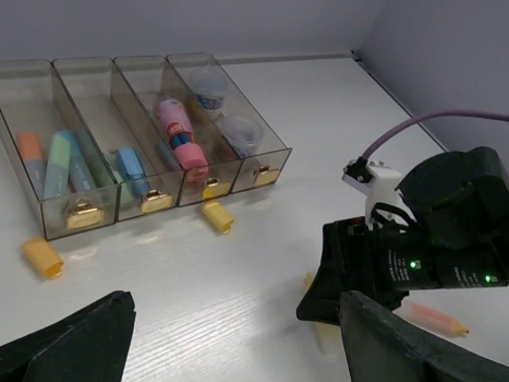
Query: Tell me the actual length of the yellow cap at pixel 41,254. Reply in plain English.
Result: It's 0.045m long.
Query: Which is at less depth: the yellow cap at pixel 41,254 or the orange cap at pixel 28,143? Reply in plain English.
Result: The yellow cap sits closer.
